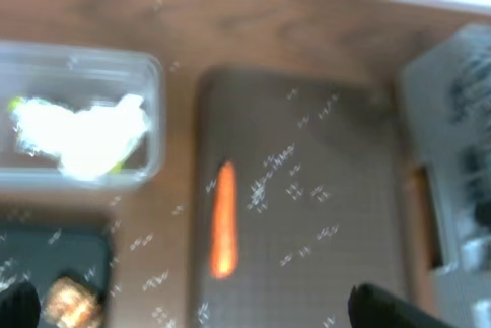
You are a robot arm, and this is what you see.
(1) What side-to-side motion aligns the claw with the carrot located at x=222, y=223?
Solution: About 1.2 inches to the right, I think.
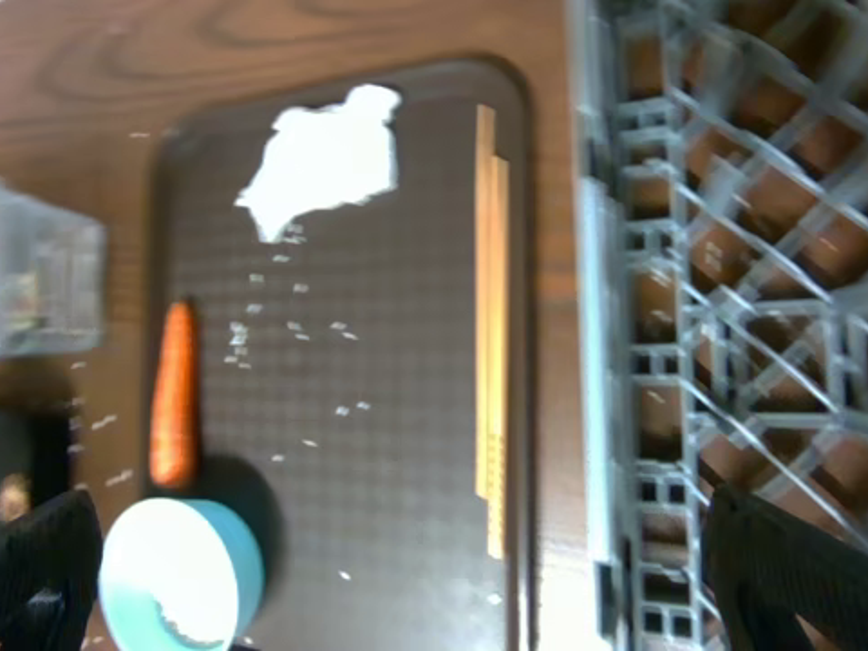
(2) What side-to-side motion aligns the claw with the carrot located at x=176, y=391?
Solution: About 6.7 inches to the left, I think.
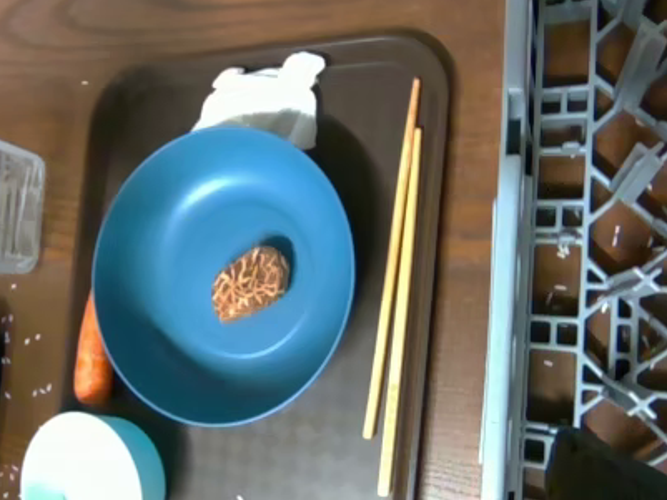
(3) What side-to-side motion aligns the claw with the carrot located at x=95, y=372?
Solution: About 5.6 inches to the left, I think.
